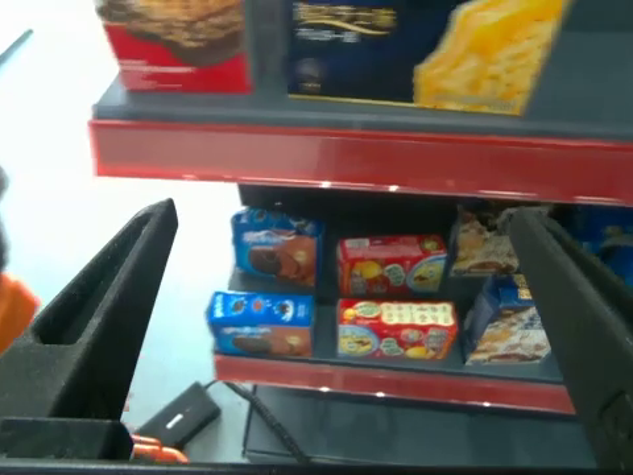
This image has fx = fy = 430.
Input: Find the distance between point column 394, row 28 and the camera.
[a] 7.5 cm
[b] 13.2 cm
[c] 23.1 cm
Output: c
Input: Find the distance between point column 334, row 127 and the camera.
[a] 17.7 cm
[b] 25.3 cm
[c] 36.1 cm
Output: b
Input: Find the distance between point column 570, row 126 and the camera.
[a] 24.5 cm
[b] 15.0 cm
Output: a
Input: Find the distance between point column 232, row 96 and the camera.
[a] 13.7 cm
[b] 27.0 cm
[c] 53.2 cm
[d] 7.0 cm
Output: b
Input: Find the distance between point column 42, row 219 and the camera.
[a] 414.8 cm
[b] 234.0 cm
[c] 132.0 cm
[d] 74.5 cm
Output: c
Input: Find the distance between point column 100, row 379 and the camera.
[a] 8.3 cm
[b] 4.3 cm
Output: a
